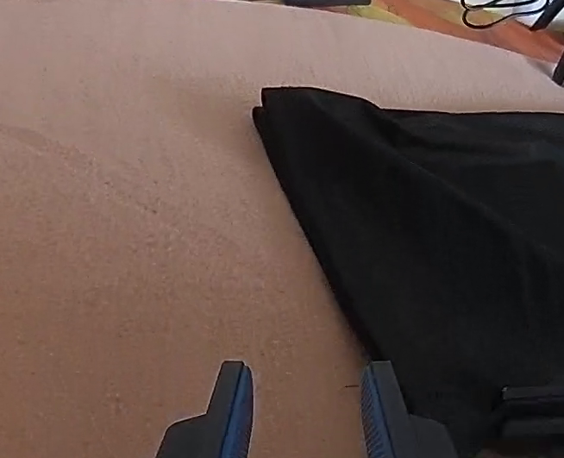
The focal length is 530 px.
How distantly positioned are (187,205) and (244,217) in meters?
0.027

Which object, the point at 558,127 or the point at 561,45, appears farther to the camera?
the point at 561,45

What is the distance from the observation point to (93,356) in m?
0.186

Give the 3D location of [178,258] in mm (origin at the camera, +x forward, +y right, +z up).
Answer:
(221, -44, -12)

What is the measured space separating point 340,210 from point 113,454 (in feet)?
0.470

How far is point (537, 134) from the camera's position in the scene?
0.330 m

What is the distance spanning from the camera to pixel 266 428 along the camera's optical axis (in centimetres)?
18.3

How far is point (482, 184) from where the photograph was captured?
28.4 cm

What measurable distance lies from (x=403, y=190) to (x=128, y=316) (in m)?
0.147

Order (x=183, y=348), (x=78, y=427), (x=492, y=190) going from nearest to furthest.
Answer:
1. (x=78, y=427)
2. (x=183, y=348)
3. (x=492, y=190)

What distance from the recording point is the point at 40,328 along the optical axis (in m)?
0.188

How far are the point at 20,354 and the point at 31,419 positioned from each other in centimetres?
2.7

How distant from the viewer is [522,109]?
362 millimetres

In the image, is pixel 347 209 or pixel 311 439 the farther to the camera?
pixel 347 209

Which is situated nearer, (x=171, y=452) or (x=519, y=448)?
(x=171, y=452)

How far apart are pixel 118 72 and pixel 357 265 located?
17.9 cm

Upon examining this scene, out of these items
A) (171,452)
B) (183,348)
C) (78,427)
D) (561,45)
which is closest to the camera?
(171,452)

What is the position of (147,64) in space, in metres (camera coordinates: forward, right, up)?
(0.298, -0.081, 0.098)

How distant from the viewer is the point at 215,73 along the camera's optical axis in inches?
11.94

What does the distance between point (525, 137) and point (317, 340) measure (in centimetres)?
21.6

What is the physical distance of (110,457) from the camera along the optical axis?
16.4cm

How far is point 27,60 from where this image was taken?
283 mm

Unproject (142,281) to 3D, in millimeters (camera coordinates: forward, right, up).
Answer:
(210, -57, -21)
